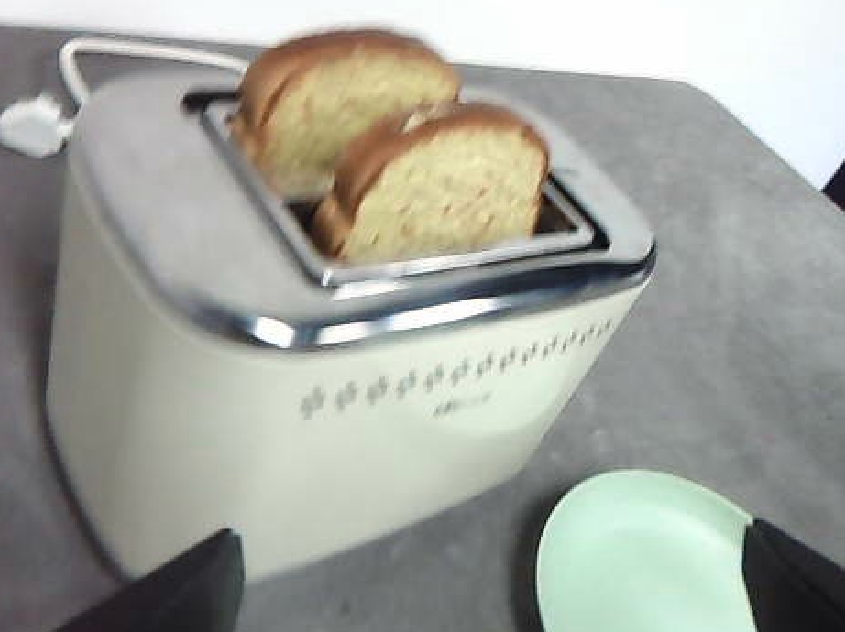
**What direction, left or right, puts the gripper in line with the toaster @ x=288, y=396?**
left

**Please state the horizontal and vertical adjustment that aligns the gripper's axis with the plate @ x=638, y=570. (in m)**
0.085 right; 0.233 down

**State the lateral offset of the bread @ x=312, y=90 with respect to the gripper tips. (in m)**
0.074 left

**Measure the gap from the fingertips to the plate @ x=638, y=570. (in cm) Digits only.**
40.6

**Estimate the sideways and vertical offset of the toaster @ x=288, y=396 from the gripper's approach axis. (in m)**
0.073 left; 0.047 down

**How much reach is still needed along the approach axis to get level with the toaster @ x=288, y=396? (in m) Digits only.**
0.160

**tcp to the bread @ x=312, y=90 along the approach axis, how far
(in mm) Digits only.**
242

